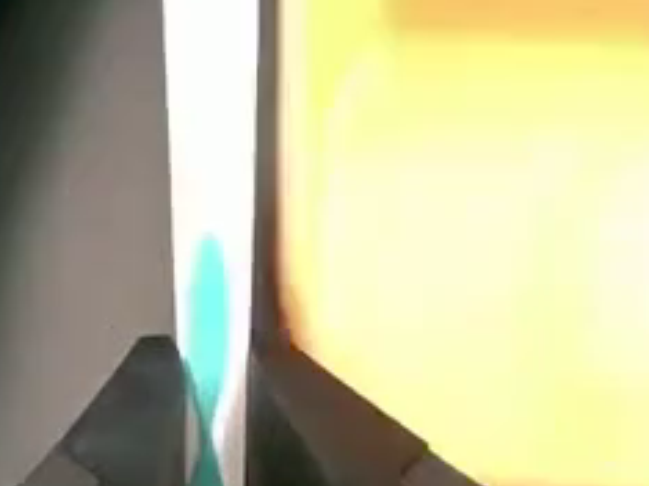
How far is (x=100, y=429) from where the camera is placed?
7.6 cm

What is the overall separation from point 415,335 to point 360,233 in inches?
1.13

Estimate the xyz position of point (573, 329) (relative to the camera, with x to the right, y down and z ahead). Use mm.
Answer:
(57, 21, 233)

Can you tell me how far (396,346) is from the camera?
22.3 cm

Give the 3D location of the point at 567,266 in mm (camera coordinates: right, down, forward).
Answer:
(58, 6, 239)

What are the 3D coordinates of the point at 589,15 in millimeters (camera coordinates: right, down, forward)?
(67, -60, 253)

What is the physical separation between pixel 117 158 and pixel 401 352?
9.2 cm

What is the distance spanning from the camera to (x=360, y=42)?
24.5 cm

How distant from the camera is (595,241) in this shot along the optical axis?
0.794ft

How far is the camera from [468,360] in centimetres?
22.5

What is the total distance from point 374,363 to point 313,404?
0.438ft

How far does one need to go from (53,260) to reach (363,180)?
0.083 meters

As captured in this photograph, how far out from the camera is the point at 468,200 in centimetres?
24.1

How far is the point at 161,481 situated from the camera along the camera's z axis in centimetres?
6.8

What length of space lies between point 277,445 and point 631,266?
0.177m

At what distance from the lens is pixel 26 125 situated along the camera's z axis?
9.68 inches

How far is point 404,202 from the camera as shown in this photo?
0.778ft

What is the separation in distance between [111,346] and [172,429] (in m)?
0.150
